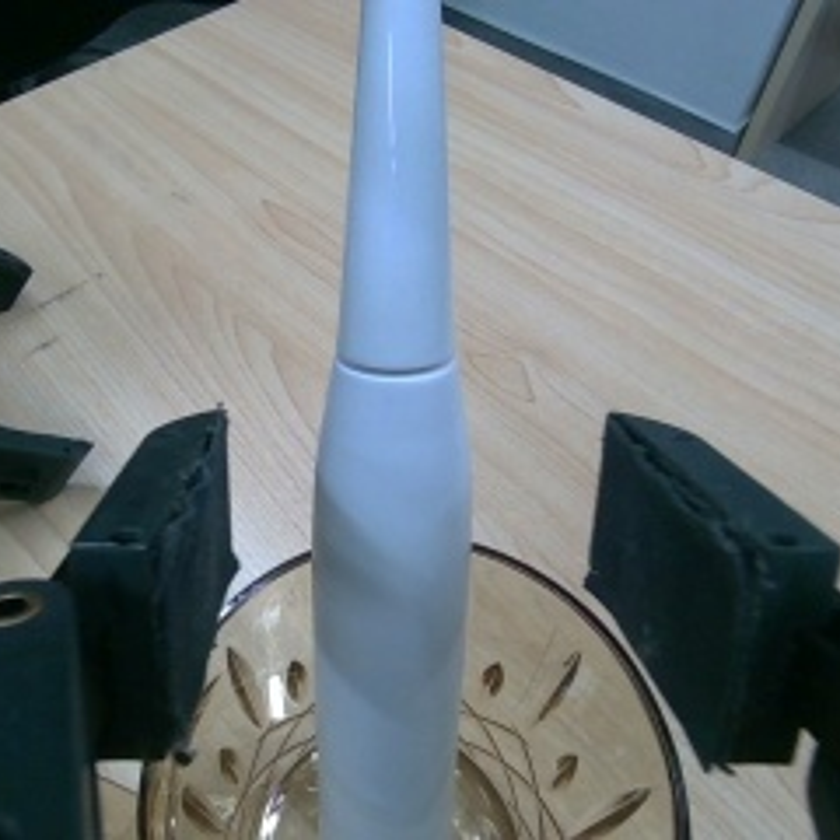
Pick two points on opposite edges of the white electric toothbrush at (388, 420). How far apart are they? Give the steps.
Physical size ~ 1.6 cm
Endpoints: (323, 420), (463, 420)
Size in pixels = 463 - 323 = 140 px
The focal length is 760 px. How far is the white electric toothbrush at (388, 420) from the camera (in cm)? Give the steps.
Distance from the camera = focal length * physical size / size in pixels = 760 * 1.6 / 140 = 8.7 cm
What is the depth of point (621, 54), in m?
1.30
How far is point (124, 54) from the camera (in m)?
0.42
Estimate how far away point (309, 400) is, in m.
0.27
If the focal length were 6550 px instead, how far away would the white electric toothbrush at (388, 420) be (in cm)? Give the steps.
Distance from the camera = focal length * physical size / size in pixels = 6550 * 1.6 / 140 = 74.9 cm
